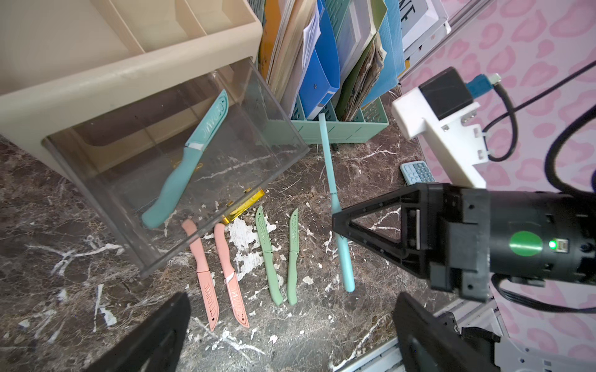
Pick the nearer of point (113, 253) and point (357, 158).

Point (113, 253).

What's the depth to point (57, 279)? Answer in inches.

~11.0 in.

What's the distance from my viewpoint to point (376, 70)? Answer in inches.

~13.2 in.

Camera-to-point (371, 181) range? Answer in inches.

~22.3 in.

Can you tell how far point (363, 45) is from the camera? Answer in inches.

~13.4 in.

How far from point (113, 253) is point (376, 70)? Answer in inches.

~19.0 in.

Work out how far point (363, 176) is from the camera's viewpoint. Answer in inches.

~22.0 in.

